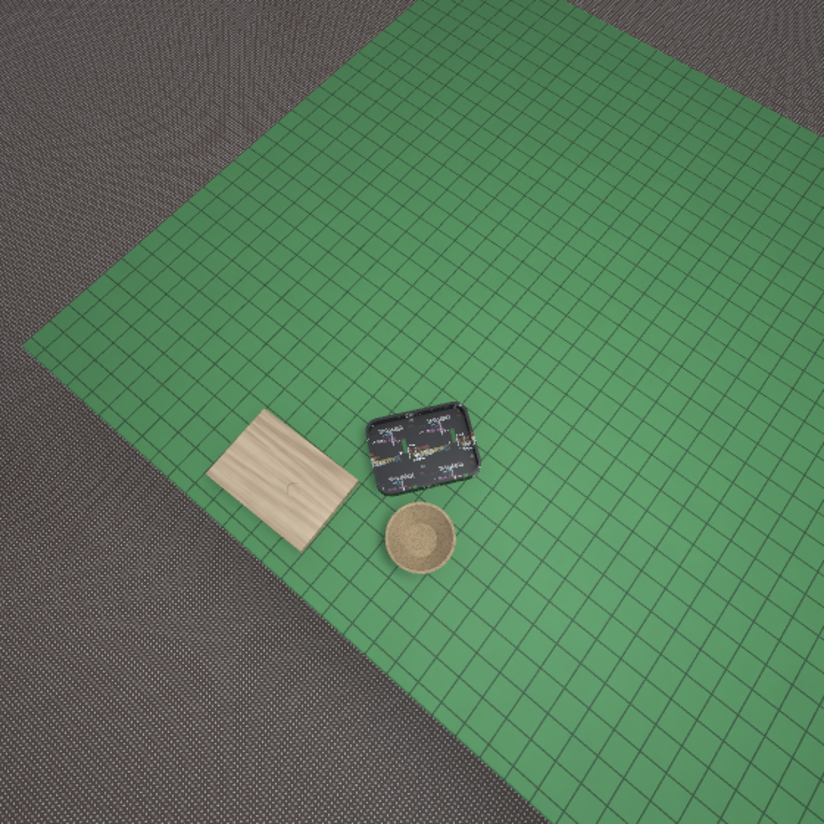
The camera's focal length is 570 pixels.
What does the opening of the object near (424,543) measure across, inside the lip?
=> 8 centimeters
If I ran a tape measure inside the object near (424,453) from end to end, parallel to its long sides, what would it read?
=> 13 centimeters
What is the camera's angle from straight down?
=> 19°
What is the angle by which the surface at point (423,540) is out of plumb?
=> 90°
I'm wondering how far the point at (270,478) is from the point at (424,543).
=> 21 centimeters
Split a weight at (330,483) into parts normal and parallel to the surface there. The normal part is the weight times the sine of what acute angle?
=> 90°
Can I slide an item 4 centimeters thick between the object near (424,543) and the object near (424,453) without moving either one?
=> no
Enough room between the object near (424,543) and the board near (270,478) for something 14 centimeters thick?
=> no
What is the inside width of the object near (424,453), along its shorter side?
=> 9 centimeters
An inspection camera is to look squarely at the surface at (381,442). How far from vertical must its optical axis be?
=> 0°
